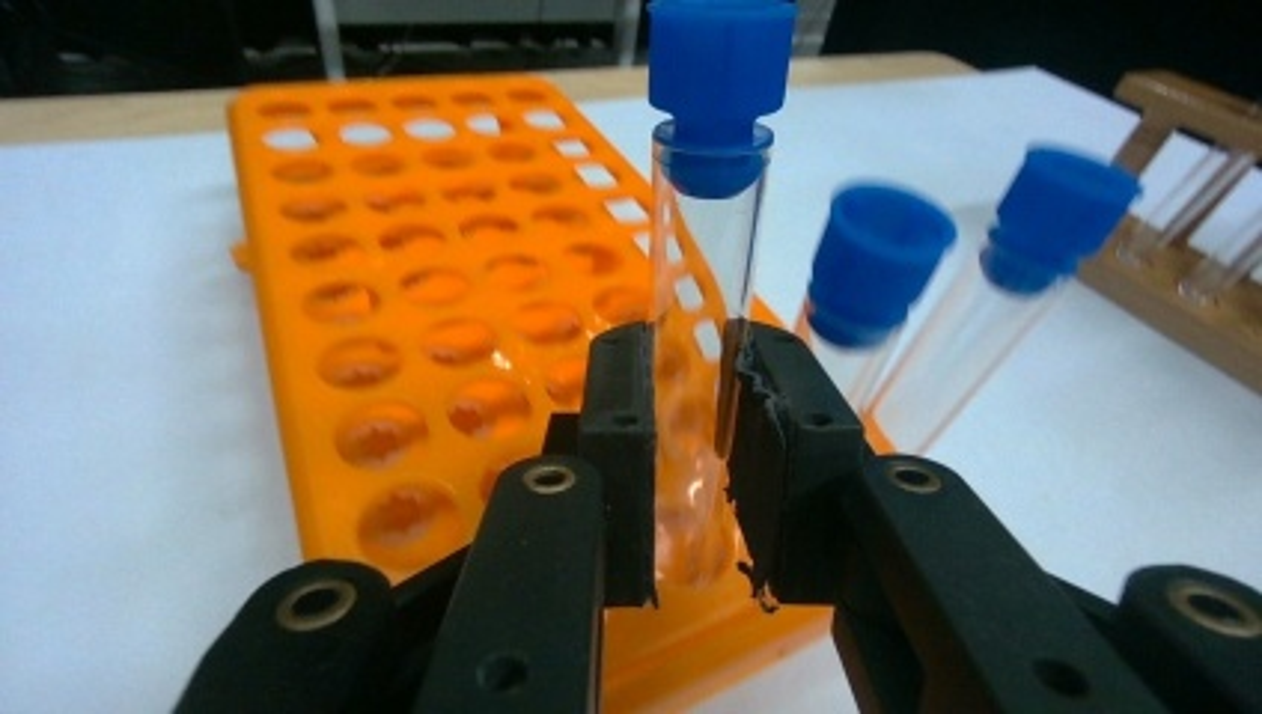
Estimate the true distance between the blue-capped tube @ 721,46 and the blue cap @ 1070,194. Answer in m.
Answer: ~0.063 metres
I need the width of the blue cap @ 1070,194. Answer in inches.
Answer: Around 0.6 inches, I'd say.
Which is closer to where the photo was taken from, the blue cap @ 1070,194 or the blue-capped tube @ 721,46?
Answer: the blue-capped tube
